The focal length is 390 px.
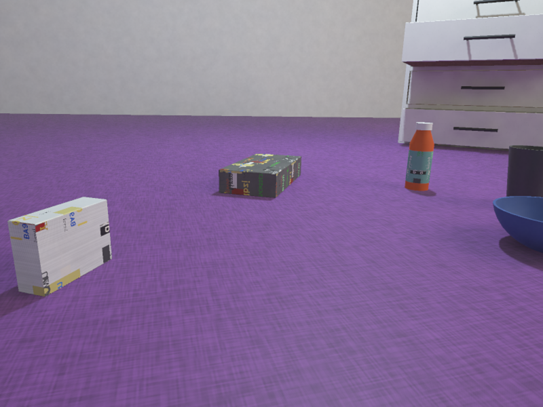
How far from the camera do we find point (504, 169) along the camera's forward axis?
1051mm

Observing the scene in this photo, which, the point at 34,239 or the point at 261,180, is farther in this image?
the point at 261,180

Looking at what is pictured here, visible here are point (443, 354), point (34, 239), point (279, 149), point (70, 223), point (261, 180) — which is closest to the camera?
point (443, 354)

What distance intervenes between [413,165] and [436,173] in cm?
22.9

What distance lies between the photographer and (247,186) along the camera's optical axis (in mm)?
696

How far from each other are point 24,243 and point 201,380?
0.201m

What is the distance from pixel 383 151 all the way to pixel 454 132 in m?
0.320

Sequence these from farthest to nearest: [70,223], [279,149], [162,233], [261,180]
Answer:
[279,149] → [261,180] → [162,233] → [70,223]

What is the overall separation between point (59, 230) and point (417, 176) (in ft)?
2.100

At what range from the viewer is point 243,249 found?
1.485ft

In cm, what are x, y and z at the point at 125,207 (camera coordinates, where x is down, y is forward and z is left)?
(0.6, 61.0, 22.9)

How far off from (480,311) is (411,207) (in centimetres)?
33.7

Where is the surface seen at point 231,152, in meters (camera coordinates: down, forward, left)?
(-0.160, 1.229, 0.126)

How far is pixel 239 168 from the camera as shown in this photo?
71.6cm

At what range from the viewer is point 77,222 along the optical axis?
363 mm

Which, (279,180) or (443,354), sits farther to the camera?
(279,180)

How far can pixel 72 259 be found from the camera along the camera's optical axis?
361 mm

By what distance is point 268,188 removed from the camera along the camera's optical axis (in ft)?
2.250

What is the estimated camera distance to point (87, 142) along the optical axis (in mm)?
1393

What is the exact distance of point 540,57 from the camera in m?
1.183

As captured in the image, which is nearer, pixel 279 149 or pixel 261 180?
pixel 261 180

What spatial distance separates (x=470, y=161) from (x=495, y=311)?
3.194ft

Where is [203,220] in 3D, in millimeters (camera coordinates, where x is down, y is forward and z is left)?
(25, 553, 97)
